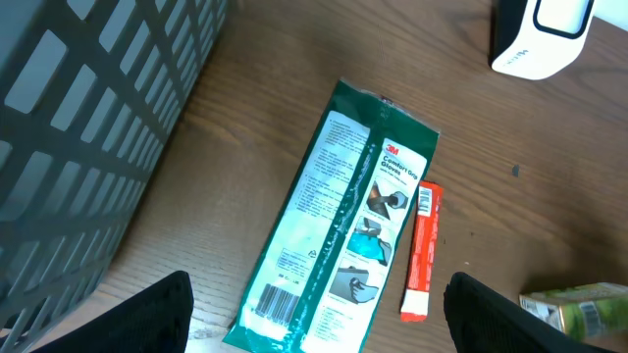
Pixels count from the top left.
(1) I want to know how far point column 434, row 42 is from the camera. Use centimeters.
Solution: 41 centimeters
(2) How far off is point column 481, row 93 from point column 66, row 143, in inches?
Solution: 17 inches
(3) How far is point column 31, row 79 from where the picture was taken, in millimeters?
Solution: 96 millimeters
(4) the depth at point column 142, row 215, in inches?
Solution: 12 inches
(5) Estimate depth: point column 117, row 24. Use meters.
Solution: 0.13 meters
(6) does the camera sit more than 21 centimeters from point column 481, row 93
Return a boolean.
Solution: true
